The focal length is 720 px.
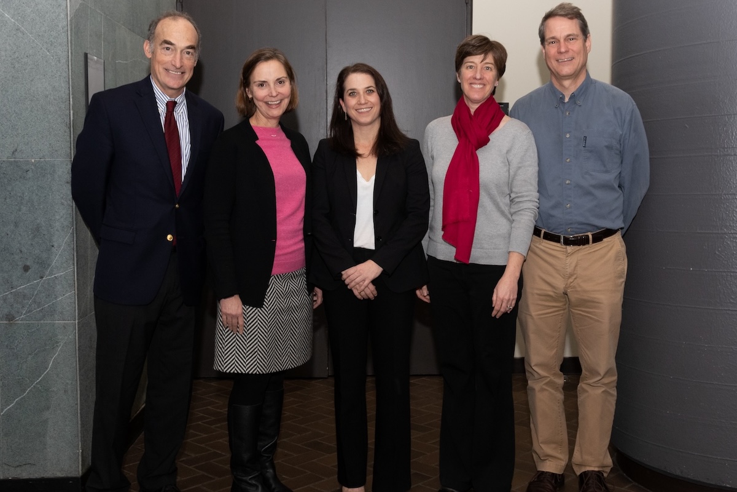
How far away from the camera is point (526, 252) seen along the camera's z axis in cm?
319

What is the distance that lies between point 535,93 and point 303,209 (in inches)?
52.1

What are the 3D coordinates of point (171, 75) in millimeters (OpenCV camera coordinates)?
(-863, -747, 3158)

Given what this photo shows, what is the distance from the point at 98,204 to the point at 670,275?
268 centimetres

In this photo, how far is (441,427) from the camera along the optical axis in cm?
346

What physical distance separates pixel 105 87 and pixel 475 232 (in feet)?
7.02

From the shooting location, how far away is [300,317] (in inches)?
133

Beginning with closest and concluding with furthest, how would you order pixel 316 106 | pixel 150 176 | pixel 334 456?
pixel 150 176, pixel 334 456, pixel 316 106

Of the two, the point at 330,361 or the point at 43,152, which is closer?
the point at 43,152

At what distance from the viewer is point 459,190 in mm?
3178

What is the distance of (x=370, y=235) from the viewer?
3236 mm

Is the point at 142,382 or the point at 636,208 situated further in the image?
the point at 142,382

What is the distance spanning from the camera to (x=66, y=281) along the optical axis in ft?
11.5

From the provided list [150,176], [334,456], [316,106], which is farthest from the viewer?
[316,106]

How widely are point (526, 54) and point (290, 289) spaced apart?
3395mm

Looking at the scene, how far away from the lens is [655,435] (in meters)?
3.61

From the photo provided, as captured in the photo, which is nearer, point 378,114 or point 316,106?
point 378,114

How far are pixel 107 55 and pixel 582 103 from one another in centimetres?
251

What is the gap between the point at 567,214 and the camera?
11.1 feet

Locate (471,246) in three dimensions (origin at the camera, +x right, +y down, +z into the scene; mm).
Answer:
(462, 1, 3215)

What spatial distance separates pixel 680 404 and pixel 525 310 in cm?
87

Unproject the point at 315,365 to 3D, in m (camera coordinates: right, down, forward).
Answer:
(-0.43, 0.96, 5.84)

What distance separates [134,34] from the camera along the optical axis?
4414 mm
